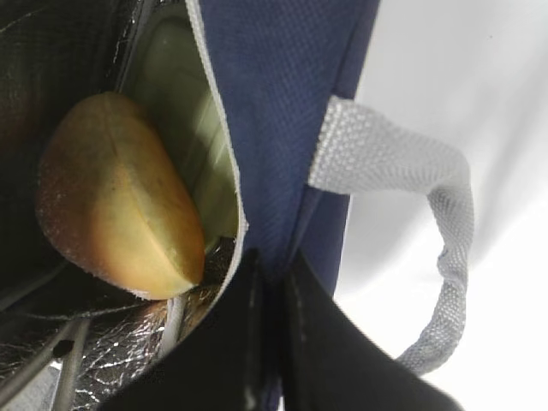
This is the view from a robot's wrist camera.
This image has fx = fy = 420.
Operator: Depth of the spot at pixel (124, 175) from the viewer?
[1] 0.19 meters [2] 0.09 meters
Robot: 1
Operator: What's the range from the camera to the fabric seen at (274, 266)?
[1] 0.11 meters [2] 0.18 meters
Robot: 1
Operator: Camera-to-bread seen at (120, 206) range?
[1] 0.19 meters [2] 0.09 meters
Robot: 1
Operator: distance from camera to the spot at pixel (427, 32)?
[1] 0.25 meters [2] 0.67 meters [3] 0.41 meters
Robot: 1
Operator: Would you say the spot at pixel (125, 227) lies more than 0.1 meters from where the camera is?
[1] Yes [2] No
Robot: 1
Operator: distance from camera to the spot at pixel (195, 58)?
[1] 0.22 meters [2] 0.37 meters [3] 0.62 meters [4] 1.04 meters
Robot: 1
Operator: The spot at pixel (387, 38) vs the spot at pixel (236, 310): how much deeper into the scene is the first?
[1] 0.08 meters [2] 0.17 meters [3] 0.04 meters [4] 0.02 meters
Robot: 2
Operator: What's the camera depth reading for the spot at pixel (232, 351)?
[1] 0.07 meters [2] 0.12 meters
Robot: 1
